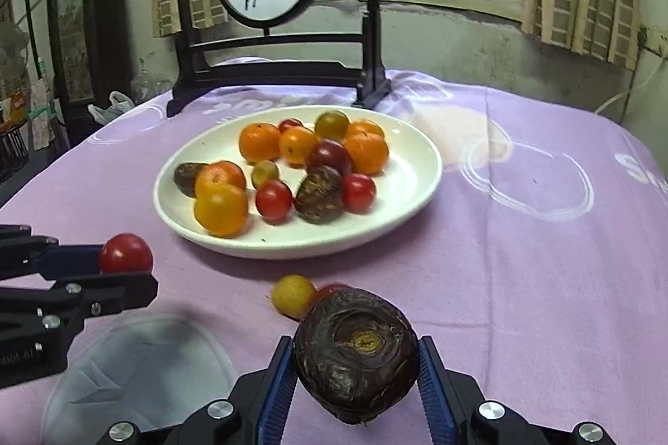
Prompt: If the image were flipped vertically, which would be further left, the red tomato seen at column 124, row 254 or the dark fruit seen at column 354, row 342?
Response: the red tomato

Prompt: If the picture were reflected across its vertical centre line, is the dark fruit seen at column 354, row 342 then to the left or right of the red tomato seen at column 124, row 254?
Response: left

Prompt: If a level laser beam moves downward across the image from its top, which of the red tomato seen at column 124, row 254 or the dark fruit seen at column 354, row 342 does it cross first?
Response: the red tomato

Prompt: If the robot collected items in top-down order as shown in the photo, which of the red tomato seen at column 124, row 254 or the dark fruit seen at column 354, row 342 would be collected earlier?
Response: the red tomato

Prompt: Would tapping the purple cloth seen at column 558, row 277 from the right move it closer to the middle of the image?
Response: yes

